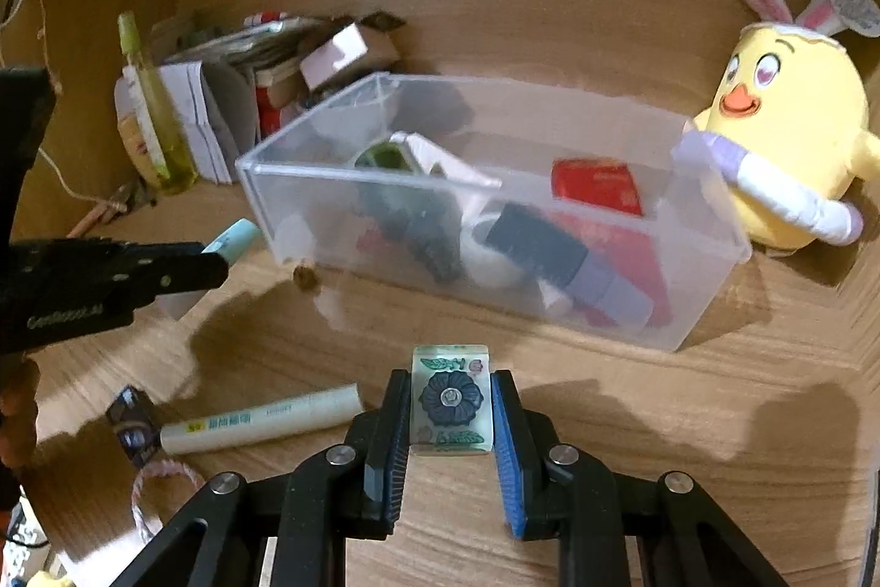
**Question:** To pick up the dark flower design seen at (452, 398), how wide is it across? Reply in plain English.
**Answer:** Roughly 2 cm.

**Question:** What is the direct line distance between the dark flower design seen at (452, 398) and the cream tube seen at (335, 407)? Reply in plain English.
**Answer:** 6 cm or so.

